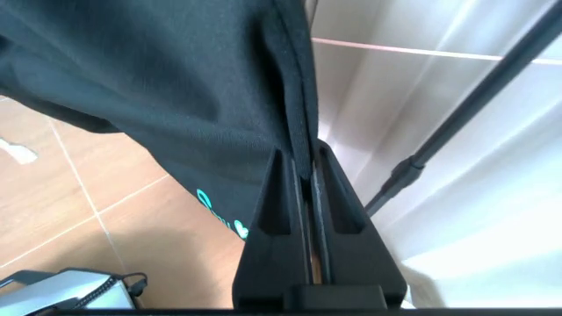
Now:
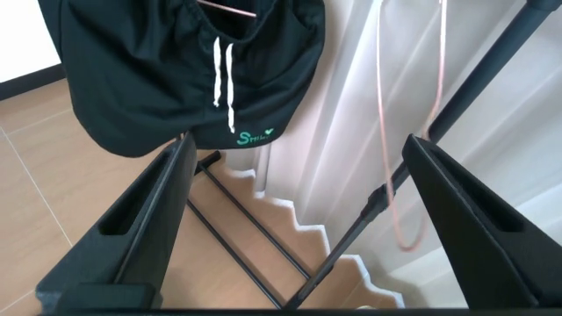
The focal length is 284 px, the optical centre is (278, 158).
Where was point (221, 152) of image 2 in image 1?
hidden
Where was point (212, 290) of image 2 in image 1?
[221, 256]
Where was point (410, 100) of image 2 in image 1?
[451, 69]
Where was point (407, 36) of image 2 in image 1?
out of view
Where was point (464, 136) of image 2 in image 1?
[511, 113]
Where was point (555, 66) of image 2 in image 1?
out of view
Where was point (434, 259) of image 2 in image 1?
[455, 249]
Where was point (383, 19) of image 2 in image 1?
out of view
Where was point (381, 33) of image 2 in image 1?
out of view
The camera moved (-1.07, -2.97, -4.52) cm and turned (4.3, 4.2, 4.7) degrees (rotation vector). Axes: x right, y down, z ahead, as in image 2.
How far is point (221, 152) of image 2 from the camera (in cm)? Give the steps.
In image 1: hidden, so can't triangulate
Estimated depth ≈ 150.9 cm
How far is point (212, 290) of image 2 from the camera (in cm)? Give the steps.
In image 1: (221, 256)
Lens distortion: small
Without the rotation = (221, 256) rotated by (-4.3, -4.2, -4.7) degrees = (206, 288)
Disparity in x = 206 - 212 = -6 px, too small to triangulate
Estimated depth ≈ 111.7 cm
